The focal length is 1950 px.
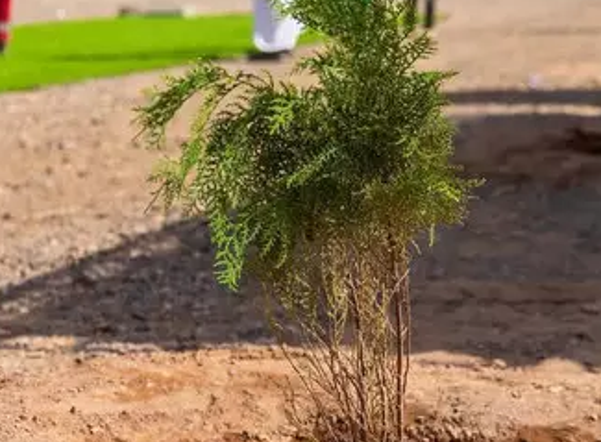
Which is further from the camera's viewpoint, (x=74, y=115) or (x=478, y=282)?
(x=74, y=115)

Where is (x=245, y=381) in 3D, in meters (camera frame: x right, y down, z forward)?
(-0.23, 0.66, 7.95)

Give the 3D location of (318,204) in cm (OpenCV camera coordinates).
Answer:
(5, -5, 549)

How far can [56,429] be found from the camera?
7324 mm

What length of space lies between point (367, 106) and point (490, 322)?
3.82 meters

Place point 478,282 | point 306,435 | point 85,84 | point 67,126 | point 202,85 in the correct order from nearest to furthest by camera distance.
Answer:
1. point 202,85
2. point 306,435
3. point 478,282
4. point 67,126
5. point 85,84

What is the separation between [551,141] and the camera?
14.5 m

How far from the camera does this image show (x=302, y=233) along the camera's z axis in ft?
18.2

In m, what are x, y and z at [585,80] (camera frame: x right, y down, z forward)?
(2.93, -1.45, 20.07)

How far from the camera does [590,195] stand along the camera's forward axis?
1253 cm

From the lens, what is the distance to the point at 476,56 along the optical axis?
73.9 ft

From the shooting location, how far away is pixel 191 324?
29.6 feet

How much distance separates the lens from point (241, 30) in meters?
23.5

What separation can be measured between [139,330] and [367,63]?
3.73 meters

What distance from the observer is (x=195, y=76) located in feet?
17.5

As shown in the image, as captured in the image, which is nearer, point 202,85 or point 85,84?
point 202,85

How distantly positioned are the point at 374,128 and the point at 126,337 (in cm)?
360

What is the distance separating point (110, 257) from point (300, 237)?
16.1ft

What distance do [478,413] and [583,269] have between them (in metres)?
2.81

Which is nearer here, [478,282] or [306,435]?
[306,435]

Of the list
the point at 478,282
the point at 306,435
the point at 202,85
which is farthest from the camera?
the point at 478,282

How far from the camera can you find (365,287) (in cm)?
574

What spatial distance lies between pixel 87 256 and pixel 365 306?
4826 mm
